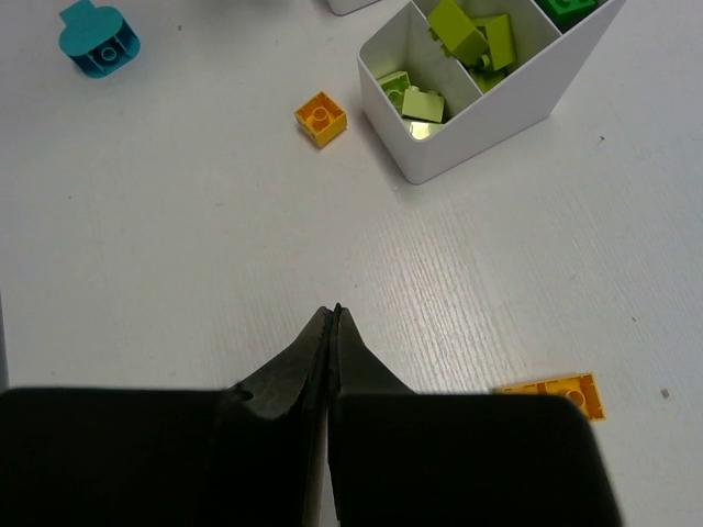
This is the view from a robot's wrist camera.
Along the camera's viewing axis, the orange lego located at (321, 115) is 370 millimetres out.
A grasp on the orange lego located at (321, 115) requires a jaw opening of about 36 millimetres.
